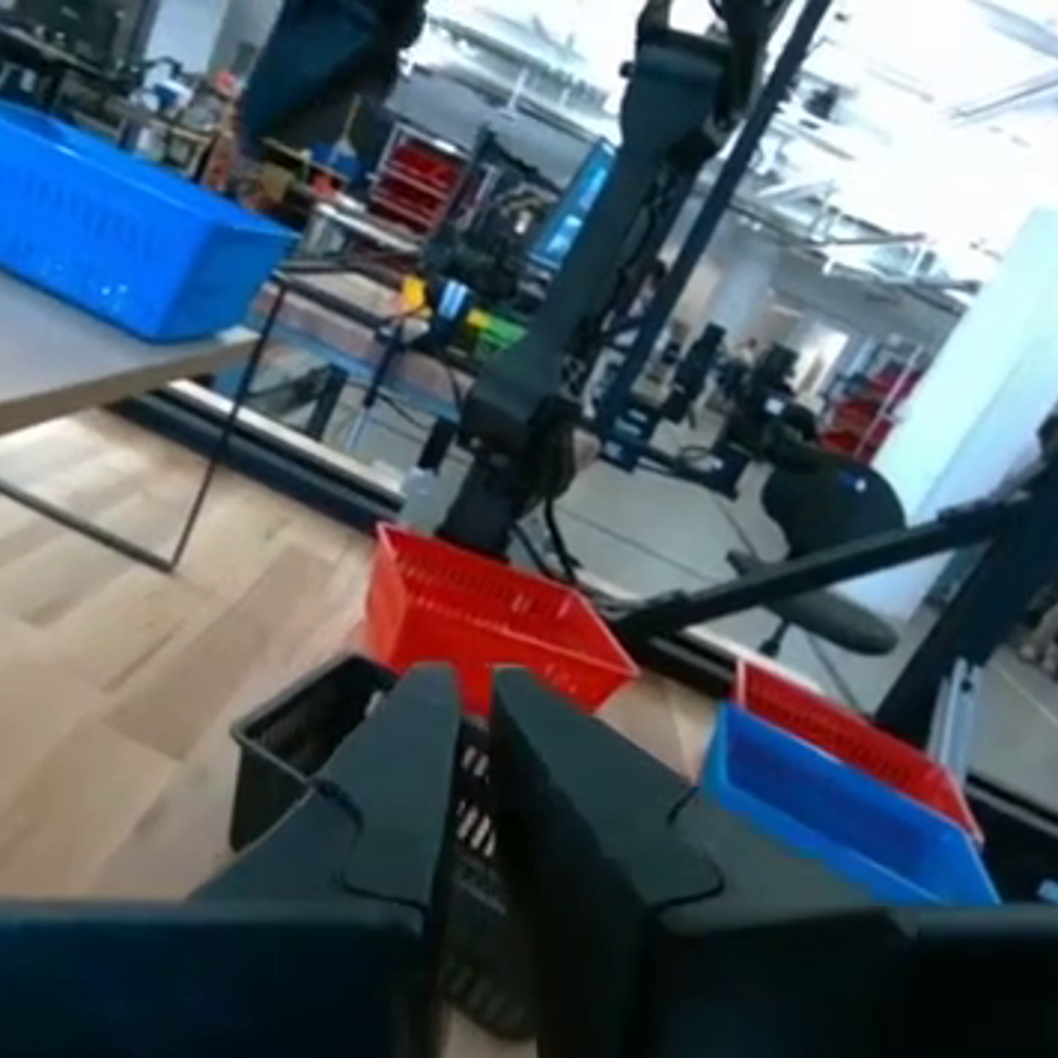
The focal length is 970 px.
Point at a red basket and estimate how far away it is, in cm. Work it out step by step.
Position in the image: (424, 624)
Edge pixels: (368, 595), (618, 685)
Size in the image = √((618 − 368)² + (685 − 595)²) = 266 px
Real size ≈ 15.8 cm
Distance from the camera = focal length × real size / size in the image = 970 × 15.8 / 266 = 57.6 cm
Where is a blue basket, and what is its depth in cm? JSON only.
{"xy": [25, 192], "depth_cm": 39.5}
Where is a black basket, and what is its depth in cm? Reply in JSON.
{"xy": [290, 725], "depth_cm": 39.5}
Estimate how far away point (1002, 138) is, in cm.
343.4
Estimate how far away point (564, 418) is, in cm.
71.9
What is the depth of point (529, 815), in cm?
8.3
